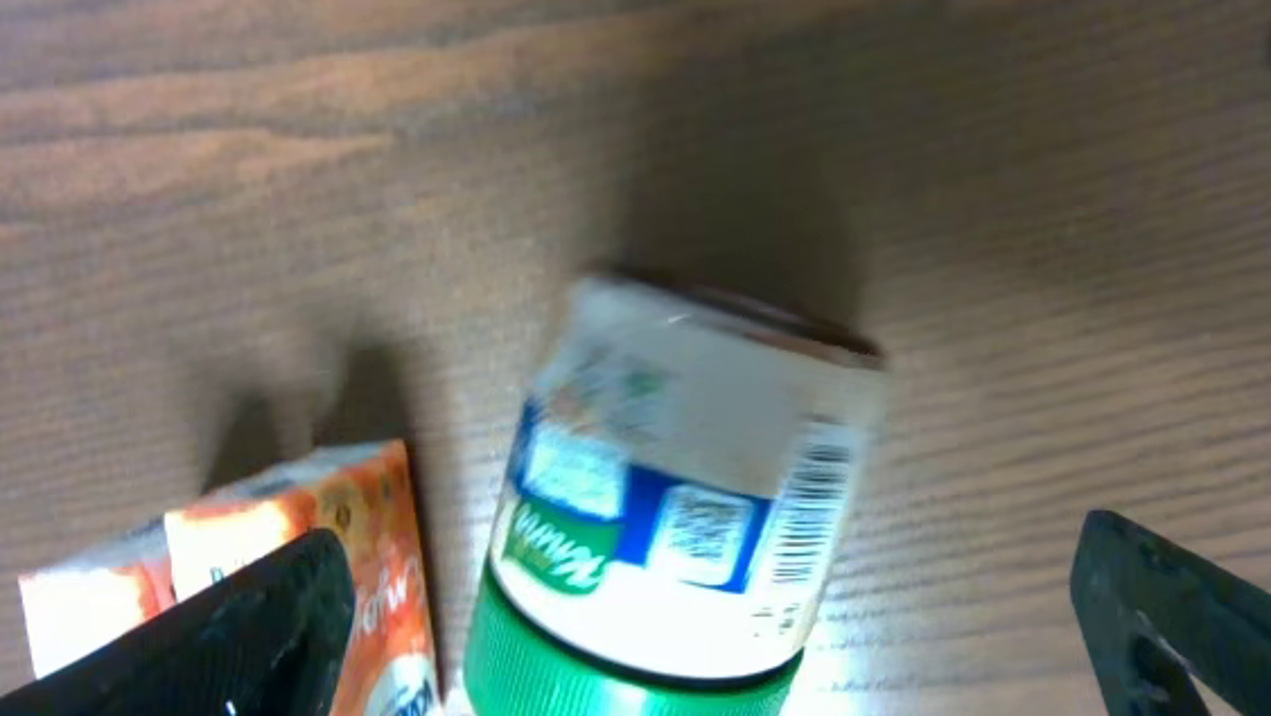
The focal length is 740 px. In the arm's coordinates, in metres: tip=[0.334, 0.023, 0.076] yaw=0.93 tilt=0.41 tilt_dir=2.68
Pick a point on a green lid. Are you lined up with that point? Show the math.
Green lid: at (536, 687)
Spot straight below the gripper: (706, 539)
Offset right in the picture: about -0.027 m
Offset up in the picture: about -0.025 m
Picture right, in the arm's axes = (cos(yaw), sin(yaw)) = (cos(0.93), sin(0.93)) = (0.598, 0.802)
Picture up, in the arm's axes = (-sin(yaw), cos(yaw)) = (-0.802, 0.598)
Move = offset right * picture right + offset up * picture up = -0.027 * (0.598, 0.802) + (-0.025) * (-0.802, 0.598) = (0.004, -0.037) m
Target = tip + move = (0.334, 0.023) + (0.004, -0.037) = (0.338, -0.014) m
Length of the move = sqrt(0.004^2 + (-0.037)^2) = 0.037 m
Lined up (within 0.02 m)? 0.037 >= 0.02, so no
